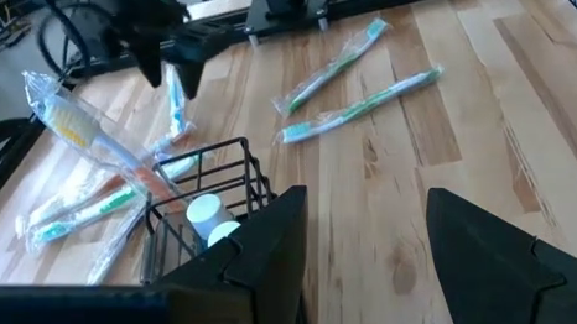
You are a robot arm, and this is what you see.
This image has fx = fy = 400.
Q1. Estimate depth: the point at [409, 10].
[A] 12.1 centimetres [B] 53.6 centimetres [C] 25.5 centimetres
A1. B

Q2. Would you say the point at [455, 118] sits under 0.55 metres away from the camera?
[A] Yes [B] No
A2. A

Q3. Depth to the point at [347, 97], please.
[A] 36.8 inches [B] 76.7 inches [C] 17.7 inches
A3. C

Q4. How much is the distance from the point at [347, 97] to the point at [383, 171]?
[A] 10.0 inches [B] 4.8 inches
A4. B

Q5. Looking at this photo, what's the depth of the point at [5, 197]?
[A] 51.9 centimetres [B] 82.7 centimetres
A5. A

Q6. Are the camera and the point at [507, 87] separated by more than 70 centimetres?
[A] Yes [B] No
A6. B

